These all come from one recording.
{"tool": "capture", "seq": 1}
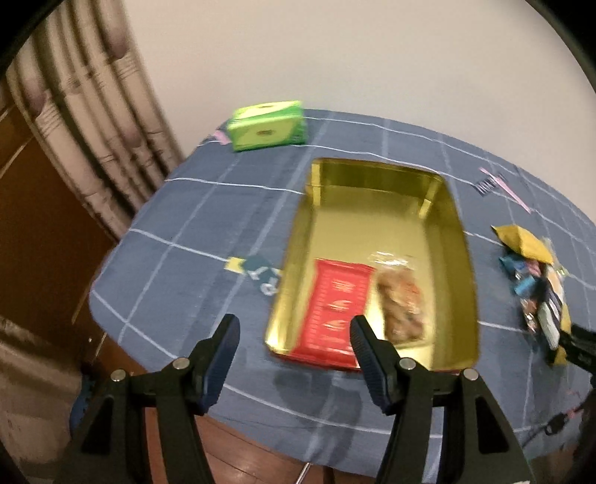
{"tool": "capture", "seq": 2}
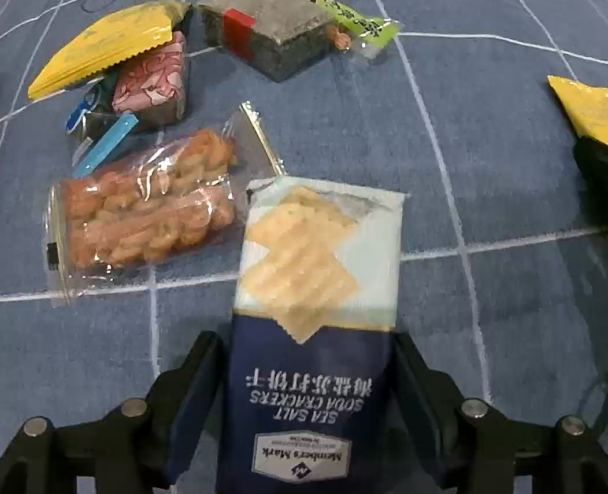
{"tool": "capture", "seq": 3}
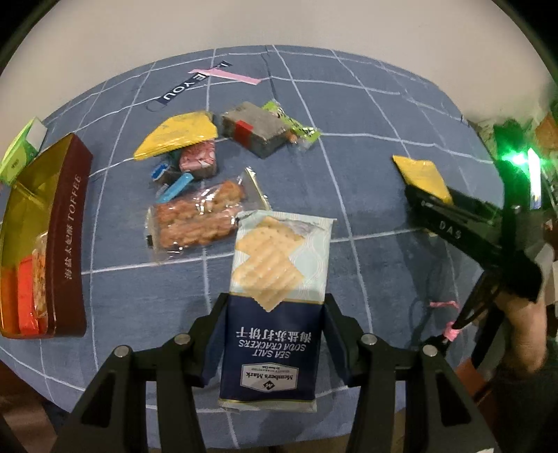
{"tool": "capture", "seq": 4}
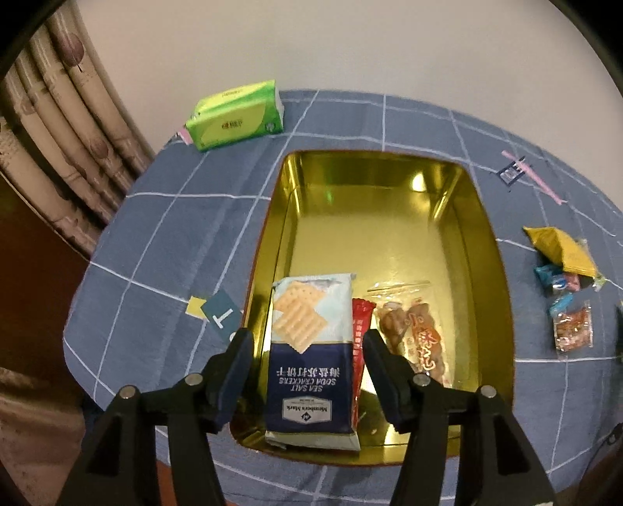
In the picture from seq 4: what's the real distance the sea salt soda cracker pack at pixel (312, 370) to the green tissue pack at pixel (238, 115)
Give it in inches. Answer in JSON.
{"estimate_in": 12.4}
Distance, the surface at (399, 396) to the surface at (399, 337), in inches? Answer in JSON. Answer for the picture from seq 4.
{"estimate_in": 3.6}
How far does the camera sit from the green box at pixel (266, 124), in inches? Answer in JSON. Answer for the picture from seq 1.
{"estimate_in": 13.6}
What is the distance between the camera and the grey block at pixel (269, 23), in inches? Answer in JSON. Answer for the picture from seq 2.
{"estimate_in": 5.4}
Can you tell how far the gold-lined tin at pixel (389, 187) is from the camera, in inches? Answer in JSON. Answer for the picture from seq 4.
{"estimate_in": 9.1}
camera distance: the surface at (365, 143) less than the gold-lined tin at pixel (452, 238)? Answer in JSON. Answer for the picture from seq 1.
{"estimate": false}
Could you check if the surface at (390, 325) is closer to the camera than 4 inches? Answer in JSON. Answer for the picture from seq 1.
{"estimate": false}
